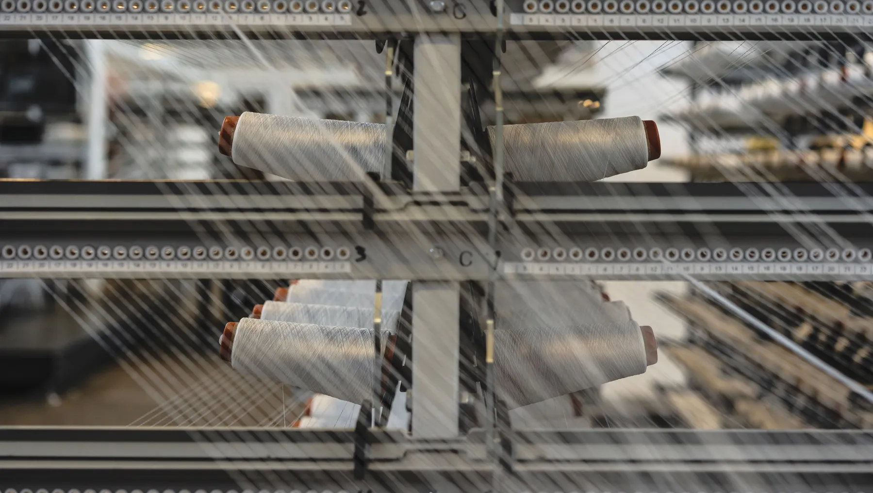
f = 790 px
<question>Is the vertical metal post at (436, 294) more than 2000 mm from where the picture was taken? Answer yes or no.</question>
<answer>no</answer>
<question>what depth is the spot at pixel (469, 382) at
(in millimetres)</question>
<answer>around 1188 mm</answer>
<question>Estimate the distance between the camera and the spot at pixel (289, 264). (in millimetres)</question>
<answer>around 1131 mm</answer>
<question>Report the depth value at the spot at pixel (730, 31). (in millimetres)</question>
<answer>around 1146 mm</answer>
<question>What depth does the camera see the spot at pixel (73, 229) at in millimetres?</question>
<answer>around 1123 mm</answer>
